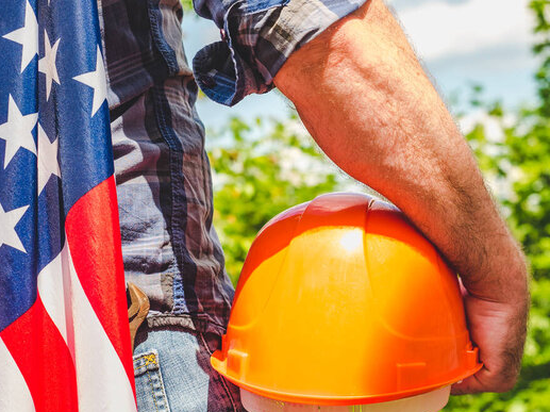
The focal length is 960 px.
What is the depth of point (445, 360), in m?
0.847
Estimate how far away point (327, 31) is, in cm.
77.8
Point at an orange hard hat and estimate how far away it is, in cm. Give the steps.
Location: (345, 318)
Edges: (234, 301), (477, 350)
Apparent span = sqrt((477 - 234)^2 + (350 - 301)^2) = 248 px
Actual span ≈ 21.5 cm
Distance = focal length * actual span / apparent span = 960 * 21.5 / 248 = 83.2 cm
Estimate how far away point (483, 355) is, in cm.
91.8
